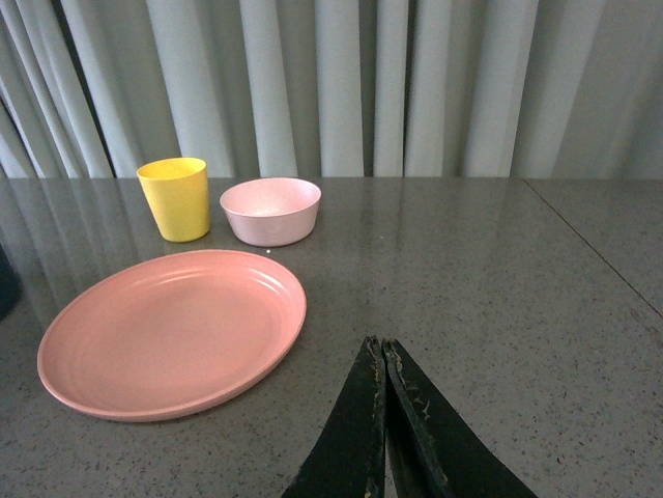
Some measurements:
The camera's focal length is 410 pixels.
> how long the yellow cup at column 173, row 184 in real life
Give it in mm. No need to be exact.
~102 mm
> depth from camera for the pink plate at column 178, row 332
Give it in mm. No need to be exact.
~350 mm
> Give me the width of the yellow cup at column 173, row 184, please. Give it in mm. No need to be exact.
~65 mm
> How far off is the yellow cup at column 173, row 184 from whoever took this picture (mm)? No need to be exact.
~448 mm
